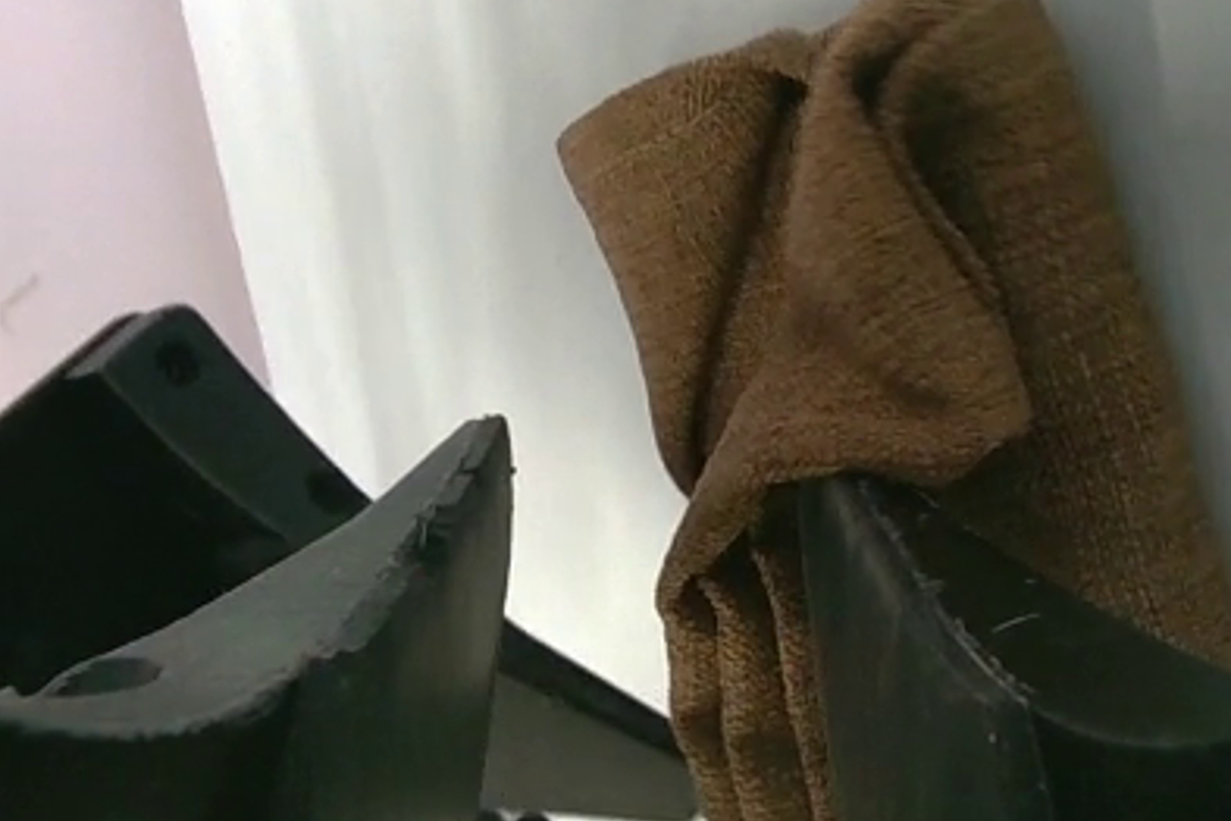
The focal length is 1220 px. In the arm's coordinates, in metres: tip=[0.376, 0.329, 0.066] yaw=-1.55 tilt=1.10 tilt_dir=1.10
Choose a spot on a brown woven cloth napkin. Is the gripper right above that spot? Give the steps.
Brown woven cloth napkin: at (856, 227)
Spot straight below the gripper: (729, 397)
Gap right in the picture: about 0.019 m
Gap up in the picture: about 0.030 m
Picture right, in the arm's axes = (cos(yaw), sin(yaw)) = (cos(-1.55), sin(-1.55)) = (0.021, -1.000)
Picture up, in the arm's axes = (-sin(yaw), cos(yaw)) = (1.000, 0.021)
Move = gap right * picture right + gap up * picture up = 0.019 * (0.021, -1.000) + 0.030 * (1.000, 0.021) = (0.030, -0.018) m
Target = tip + move = (0.376, 0.329) + (0.030, -0.018) = (0.406, 0.311) m
Length of the move = sqrt(0.030^2 + (-0.018)^2) = 0.035 m
Lined up (within 0.02 m)? 0.035 >= 0.02, so no
